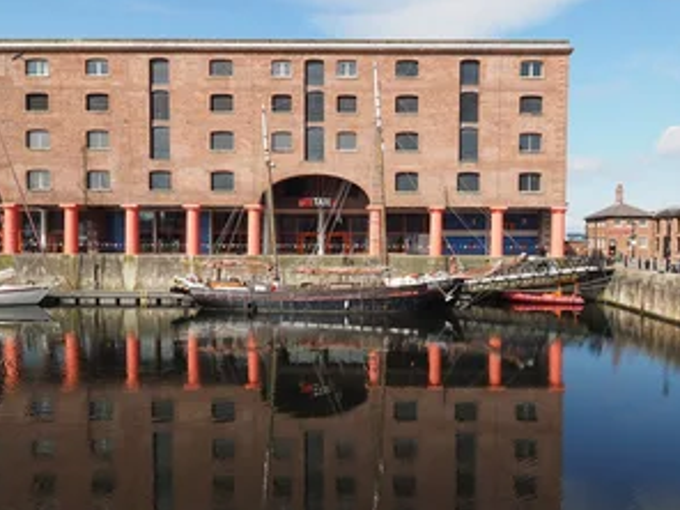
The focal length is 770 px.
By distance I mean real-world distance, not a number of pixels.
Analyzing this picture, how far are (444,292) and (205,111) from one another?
2330cm

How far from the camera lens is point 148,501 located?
14.5m

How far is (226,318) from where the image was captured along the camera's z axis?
47257 mm

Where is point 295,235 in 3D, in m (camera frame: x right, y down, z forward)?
(-3.54, -1.55, 62.79)

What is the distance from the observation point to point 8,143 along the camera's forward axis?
59017mm

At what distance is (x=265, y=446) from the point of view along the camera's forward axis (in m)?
18.4

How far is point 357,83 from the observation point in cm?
5750

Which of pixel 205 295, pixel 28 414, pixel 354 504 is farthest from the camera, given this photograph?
pixel 205 295

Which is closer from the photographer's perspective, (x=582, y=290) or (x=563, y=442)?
(x=563, y=442)

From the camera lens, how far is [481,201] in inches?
2229

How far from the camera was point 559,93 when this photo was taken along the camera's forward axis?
56.2m

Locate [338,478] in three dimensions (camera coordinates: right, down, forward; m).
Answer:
(-0.01, 4.66, 15.89)

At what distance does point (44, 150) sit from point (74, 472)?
4716cm

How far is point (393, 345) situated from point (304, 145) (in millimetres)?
26011

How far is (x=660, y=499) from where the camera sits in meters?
14.2

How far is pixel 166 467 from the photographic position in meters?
16.8

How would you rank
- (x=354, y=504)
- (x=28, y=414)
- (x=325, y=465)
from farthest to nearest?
(x=28, y=414)
(x=325, y=465)
(x=354, y=504)

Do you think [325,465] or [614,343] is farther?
[614,343]

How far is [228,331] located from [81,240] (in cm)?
2737

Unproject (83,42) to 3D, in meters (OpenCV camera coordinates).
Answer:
(-18.68, -15.56, 58.26)

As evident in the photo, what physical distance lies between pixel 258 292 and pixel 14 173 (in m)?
22.9

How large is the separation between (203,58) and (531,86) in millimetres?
24430

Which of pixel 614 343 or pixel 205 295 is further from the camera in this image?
pixel 205 295
